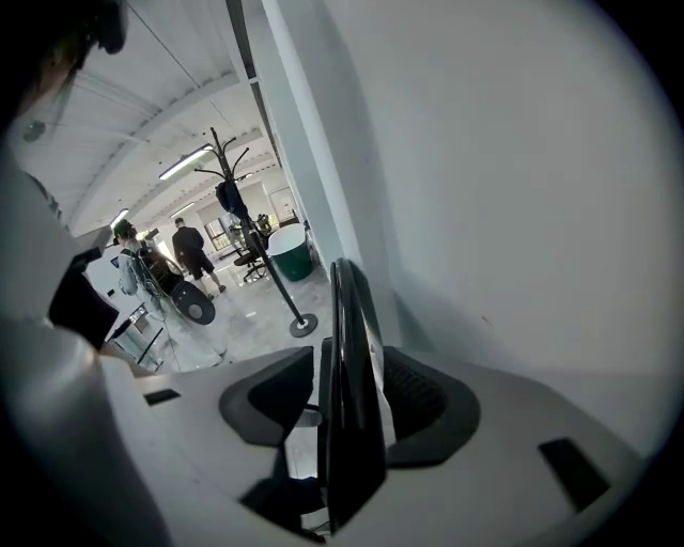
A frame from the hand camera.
Determine whether pixel (296,231) is positioned at a distance of less than 5.9 ft from the camera. Yes or no? no
Depth estimate for pixel (320,248), please. Give it in feet. It's roughly 3.5 ft from the lens.
For pixel (326,252) and pixel (310,339), whose distance to the camera is larger? Pixel (310,339), by depth.
Pixel (307,269) is less than 4 ft from camera, true? Yes or no? no
